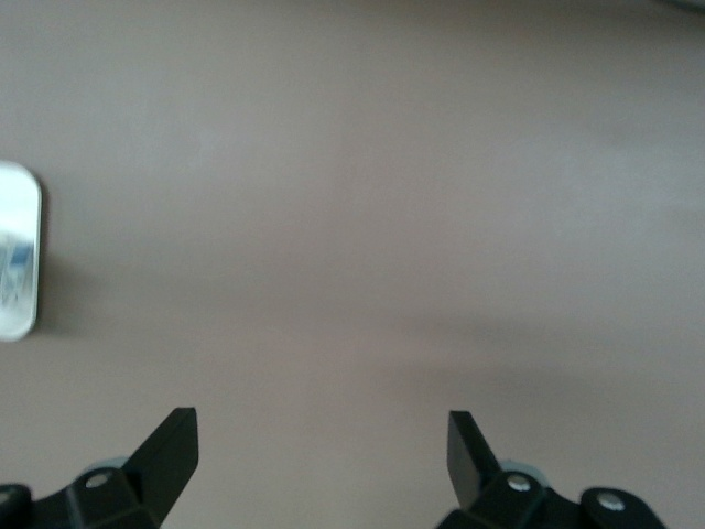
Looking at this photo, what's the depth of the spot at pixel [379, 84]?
Approx. 52.8 cm
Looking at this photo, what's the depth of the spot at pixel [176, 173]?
Approx. 53.6 cm
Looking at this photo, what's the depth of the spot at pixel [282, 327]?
Approx. 56.3 cm
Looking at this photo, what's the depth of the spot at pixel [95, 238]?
Approx. 54.3 cm
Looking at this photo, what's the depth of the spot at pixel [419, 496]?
Approx. 59.7 cm
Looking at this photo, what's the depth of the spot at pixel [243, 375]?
Approx. 57.0 cm
